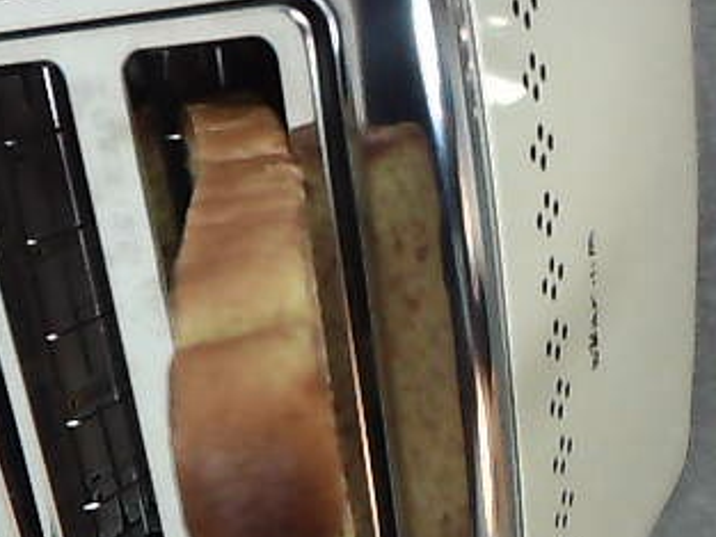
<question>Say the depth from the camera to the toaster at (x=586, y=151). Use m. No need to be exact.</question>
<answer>roughly 0.23 meters</answer>
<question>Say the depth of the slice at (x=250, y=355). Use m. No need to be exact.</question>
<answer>roughly 0.11 meters</answer>
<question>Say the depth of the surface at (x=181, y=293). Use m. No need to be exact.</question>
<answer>roughly 0.12 meters</answer>
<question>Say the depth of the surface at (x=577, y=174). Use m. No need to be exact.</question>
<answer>roughly 0.22 meters</answer>
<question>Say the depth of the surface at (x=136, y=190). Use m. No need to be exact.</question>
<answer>roughly 0.21 meters</answer>
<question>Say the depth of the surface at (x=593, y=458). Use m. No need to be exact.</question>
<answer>roughly 0.25 meters</answer>
